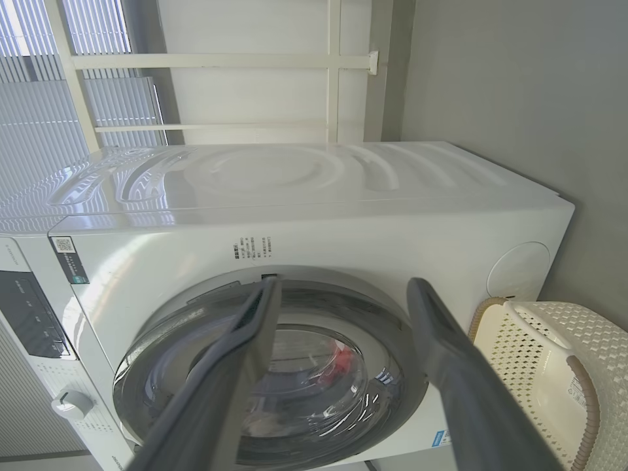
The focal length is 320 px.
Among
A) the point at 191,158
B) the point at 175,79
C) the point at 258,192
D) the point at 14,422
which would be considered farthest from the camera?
the point at 14,422

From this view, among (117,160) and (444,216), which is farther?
(117,160)

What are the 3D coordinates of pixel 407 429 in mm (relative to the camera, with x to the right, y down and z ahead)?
(182, 380, 607)

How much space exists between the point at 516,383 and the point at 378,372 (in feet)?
0.824

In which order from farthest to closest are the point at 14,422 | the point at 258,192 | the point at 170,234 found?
the point at 14,422 → the point at 258,192 → the point at 170,234

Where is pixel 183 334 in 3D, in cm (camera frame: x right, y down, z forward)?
(-15.5, 11.8, 38.8)

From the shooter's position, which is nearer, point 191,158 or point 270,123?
point 191,158

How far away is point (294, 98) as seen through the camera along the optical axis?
3.301 ft

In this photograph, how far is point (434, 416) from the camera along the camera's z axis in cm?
59.5

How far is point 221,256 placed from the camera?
379 mm

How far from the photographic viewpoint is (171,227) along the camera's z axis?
1.185ft

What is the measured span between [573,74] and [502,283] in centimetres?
31.1

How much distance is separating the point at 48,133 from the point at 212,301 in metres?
1.062

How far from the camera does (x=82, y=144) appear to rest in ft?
3.450

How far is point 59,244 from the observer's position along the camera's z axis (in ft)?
1.175

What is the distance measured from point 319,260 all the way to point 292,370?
0.894 ft

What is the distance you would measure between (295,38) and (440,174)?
0.709 metres

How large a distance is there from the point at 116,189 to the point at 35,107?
2.808ft

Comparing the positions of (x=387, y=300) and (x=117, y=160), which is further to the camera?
(x=117, y=160)

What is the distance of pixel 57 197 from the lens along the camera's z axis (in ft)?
1.426

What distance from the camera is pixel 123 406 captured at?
0.429 meters

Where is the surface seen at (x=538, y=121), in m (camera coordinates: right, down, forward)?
(0.358, -0.182, 0.478)

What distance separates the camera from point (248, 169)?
1.692ft
